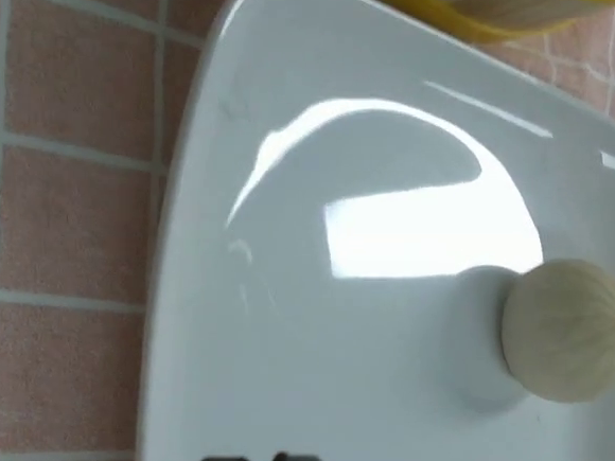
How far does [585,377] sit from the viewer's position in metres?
0.352

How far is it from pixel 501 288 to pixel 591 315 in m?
0.037

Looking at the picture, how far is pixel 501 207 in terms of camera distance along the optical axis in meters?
0.379

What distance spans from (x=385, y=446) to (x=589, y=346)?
84 mm

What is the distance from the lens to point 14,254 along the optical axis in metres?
0.238

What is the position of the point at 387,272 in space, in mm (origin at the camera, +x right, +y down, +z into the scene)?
(27, 15, 328)

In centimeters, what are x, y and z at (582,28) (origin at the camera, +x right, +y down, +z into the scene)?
(12.2, -9.0, 44.8)

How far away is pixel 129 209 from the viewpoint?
0.264 metres

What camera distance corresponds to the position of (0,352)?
9.18 inches

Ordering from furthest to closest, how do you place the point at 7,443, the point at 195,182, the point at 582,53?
the point at 582,53 > the point at 195,182 > the point at 7,443

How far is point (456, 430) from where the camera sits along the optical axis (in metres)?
0.348

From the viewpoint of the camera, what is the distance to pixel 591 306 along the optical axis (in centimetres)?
35.1

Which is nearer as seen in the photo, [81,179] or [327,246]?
[81,179]

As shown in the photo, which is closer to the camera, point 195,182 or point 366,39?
point 195,182

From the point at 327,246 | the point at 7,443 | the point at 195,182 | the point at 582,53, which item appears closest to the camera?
the point at 7,443

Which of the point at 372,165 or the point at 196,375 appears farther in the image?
the point at 372,165

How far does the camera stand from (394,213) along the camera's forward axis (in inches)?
13.10

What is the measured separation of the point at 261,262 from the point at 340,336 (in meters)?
0.041

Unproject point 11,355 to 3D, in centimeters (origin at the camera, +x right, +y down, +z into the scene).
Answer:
(-7.5, 3.1, 23.5)

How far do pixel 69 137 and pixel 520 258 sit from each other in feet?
0.657

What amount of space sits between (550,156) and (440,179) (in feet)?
0.212

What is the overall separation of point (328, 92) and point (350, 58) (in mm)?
14

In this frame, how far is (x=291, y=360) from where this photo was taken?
0.294 meters
